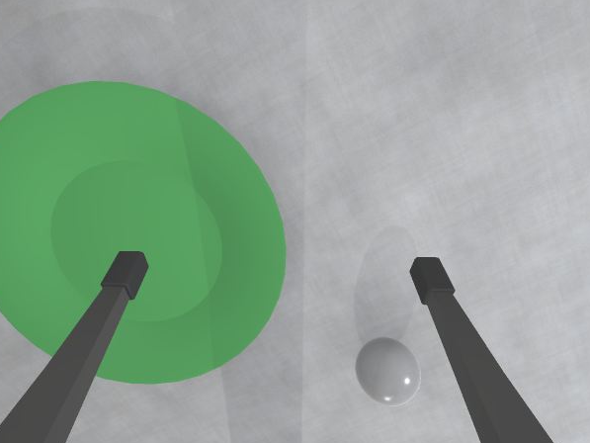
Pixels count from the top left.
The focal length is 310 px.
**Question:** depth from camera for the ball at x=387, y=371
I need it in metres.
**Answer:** 0.193

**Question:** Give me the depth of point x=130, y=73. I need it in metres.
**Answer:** 0.179

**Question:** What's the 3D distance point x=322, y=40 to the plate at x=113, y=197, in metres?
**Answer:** 0.158

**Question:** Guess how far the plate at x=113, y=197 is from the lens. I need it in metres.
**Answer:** 0.194

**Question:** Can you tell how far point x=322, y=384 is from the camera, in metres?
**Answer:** 0.240

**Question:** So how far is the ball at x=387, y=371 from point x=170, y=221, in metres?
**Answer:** 0.167

